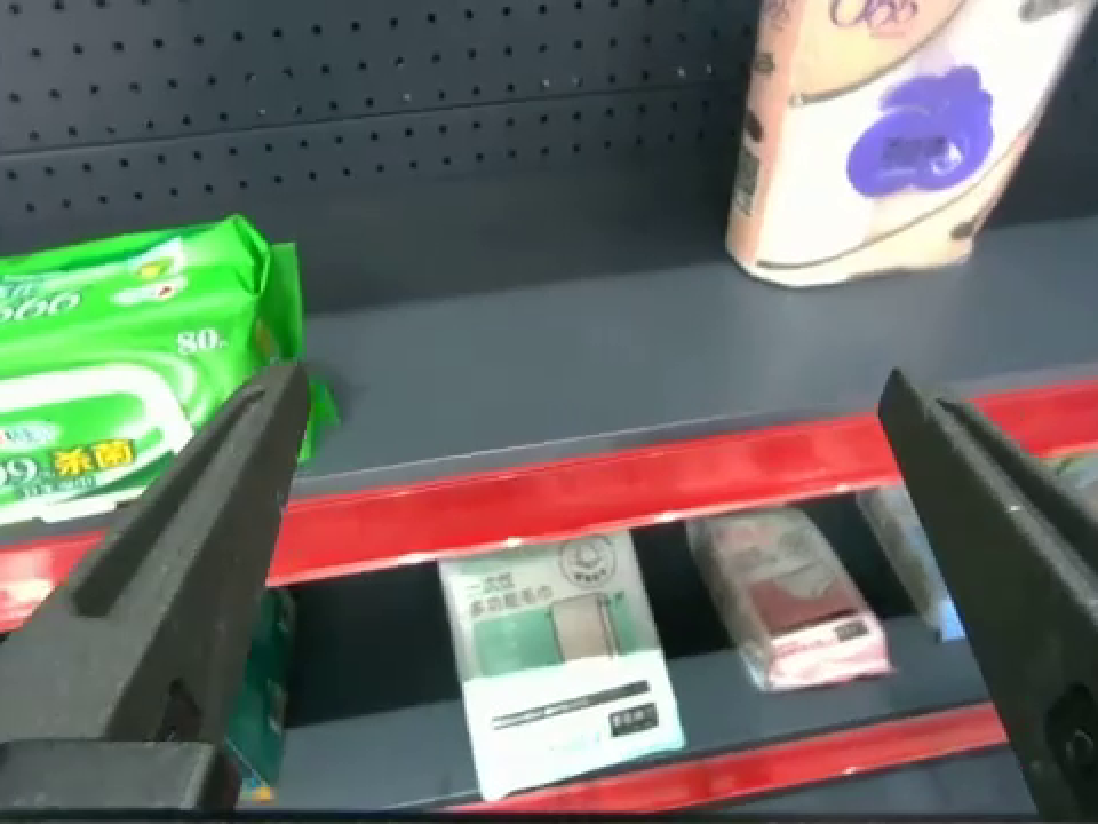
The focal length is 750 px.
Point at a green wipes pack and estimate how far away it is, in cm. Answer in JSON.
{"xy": [24, 376], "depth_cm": 27.5}
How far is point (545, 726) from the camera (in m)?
0.641
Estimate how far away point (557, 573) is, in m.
0.709
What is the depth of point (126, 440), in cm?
29.8
